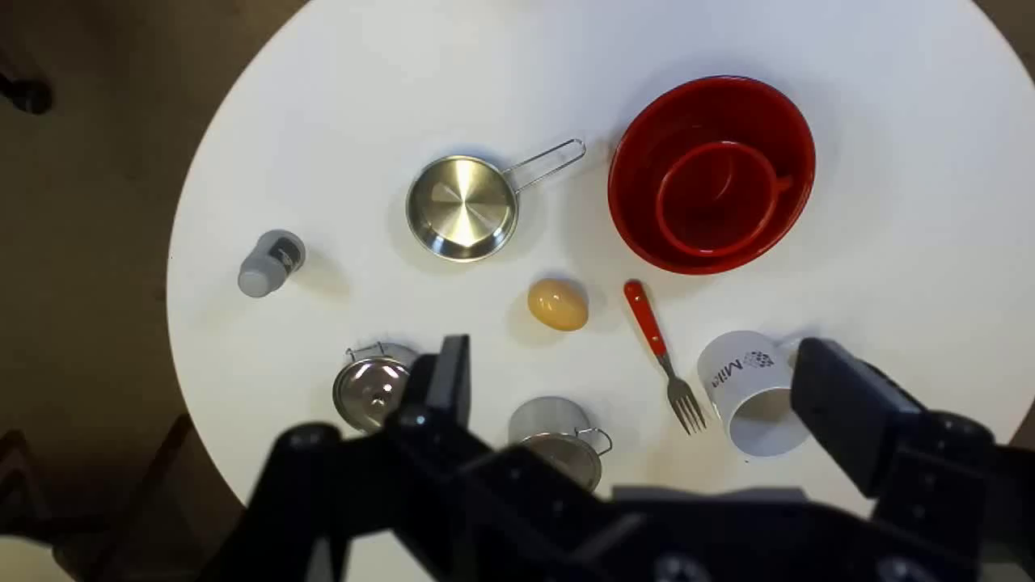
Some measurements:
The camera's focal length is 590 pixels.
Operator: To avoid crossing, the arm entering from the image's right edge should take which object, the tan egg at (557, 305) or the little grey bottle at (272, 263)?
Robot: The tan egg.
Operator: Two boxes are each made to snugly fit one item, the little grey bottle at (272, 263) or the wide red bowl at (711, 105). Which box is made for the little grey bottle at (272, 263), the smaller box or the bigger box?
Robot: The smaller box.
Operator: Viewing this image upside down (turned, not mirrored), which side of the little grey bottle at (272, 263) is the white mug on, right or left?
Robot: Left.
